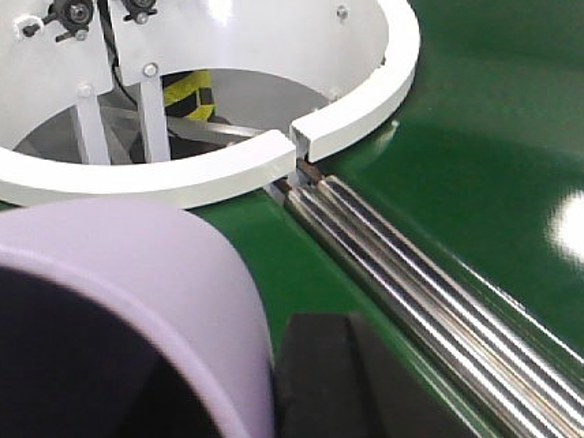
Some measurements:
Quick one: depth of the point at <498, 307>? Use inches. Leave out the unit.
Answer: 23.3
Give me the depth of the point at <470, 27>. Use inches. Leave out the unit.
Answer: 36.5
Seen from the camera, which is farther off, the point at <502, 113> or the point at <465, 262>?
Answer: point at <502, 113>
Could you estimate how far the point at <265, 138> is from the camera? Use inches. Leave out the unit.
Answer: 26.8
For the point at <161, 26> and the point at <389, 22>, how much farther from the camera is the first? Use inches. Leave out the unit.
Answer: 9.3
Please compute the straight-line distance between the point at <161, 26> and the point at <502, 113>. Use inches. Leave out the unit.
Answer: 23.0
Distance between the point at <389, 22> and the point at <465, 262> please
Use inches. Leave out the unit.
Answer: 14.6
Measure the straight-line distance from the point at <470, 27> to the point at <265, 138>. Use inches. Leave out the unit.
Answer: 16.1
